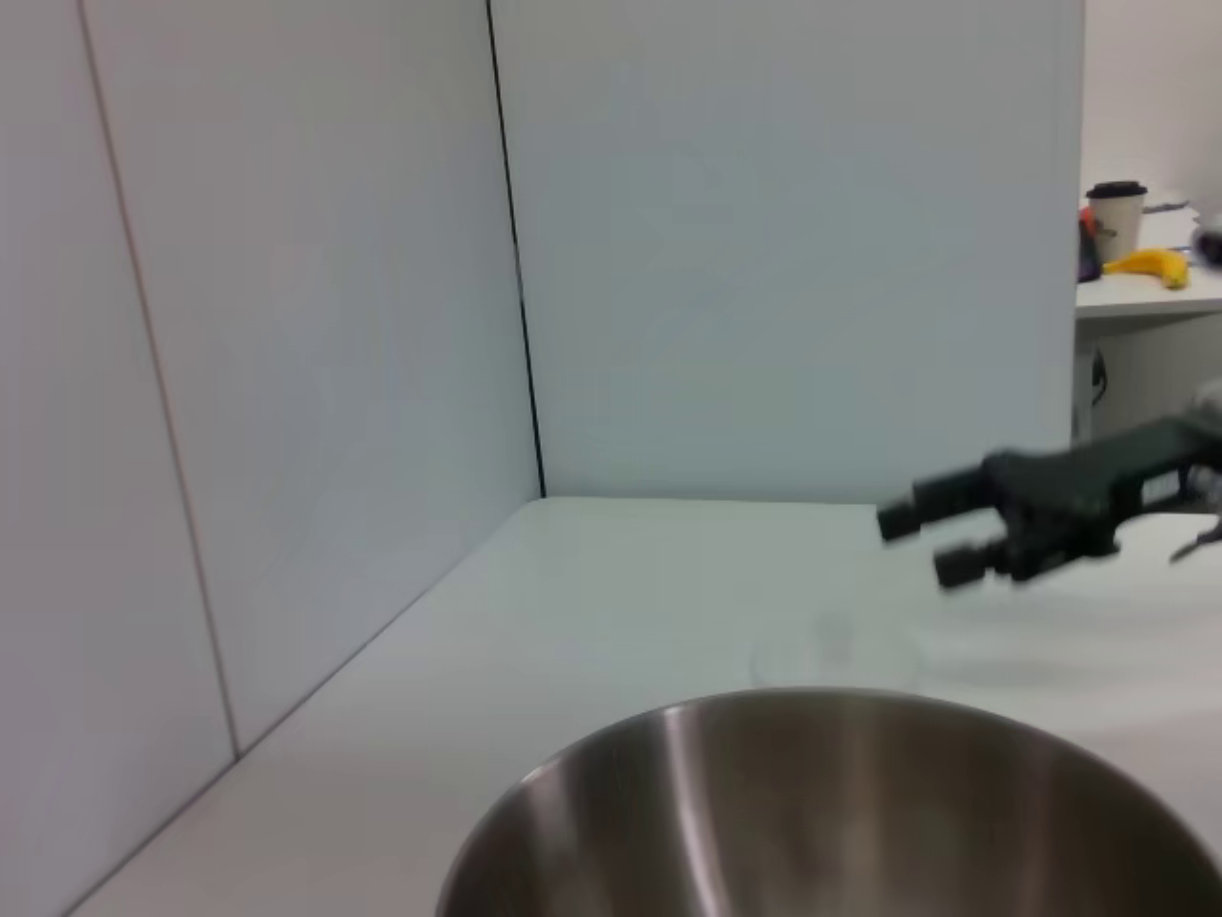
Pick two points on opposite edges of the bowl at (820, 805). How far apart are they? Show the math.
Physical size ≈ 19.9 cm
Edge pixels: (497, 802), (1161, 802)
Apparent size = 1161 - 497 = 664 px
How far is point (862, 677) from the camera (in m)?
0.617
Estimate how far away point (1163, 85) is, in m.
2.127
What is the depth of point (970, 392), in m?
0.827
